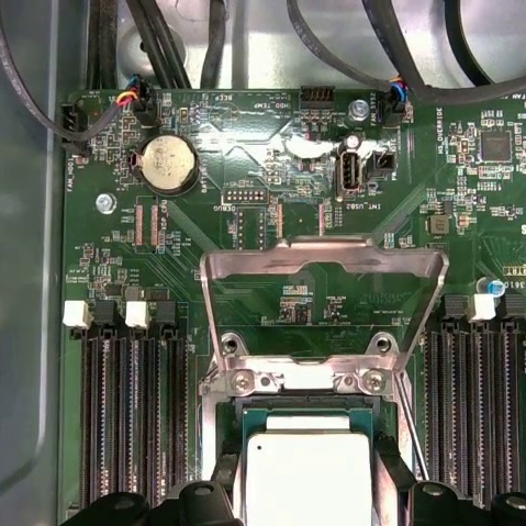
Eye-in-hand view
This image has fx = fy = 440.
Query: Estimate the coin battery's real width, not how big it looks in the image. (in inches) Tell me briefly.
Result: About 0.9 inches.
Query: Find the depth of the cpu cover. (in inches) Tell me briefly.
Result: About 6.3 inches from the camera.
